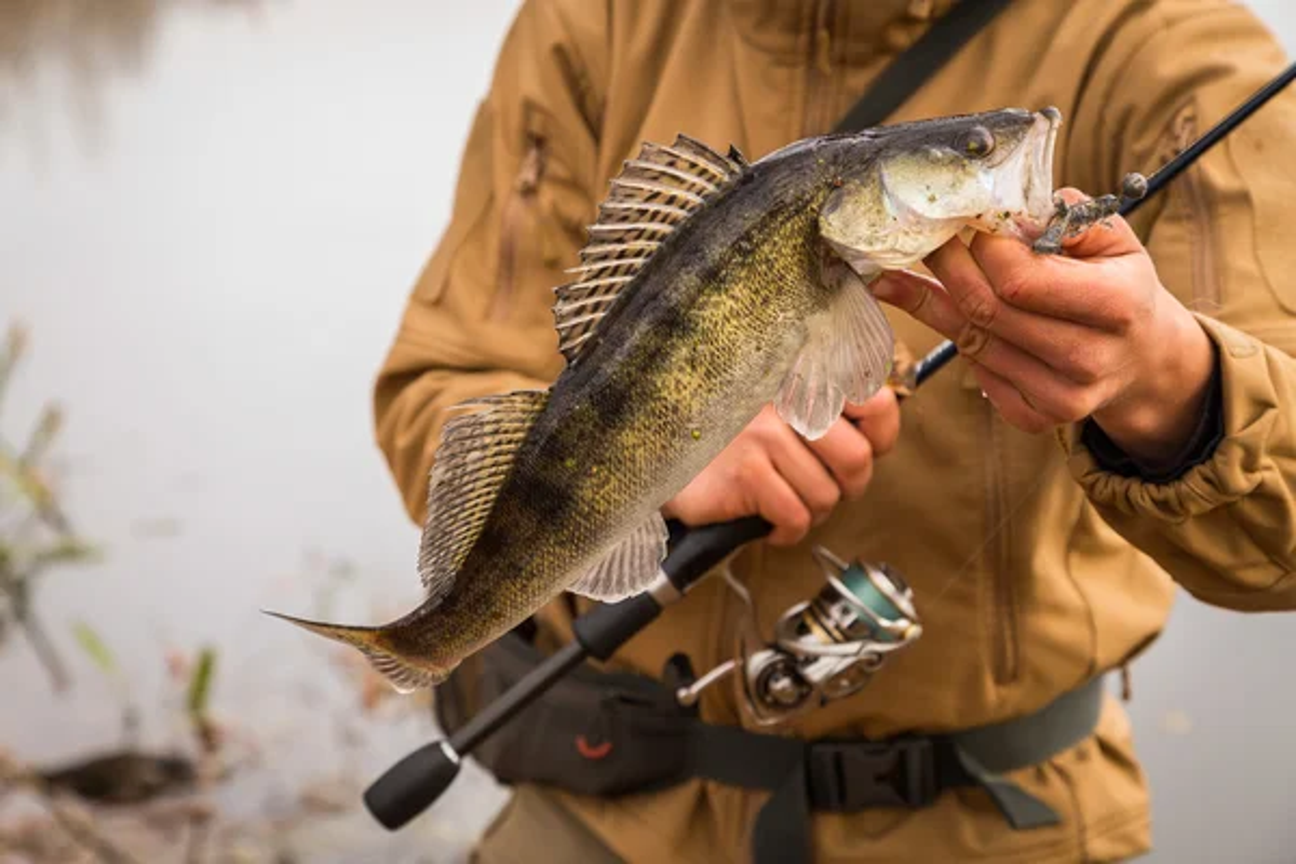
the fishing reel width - 0.090 meters
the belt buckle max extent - 0.068 meters
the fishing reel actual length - 0.129 meters
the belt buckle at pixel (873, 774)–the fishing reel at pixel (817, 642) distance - 0.119 meters
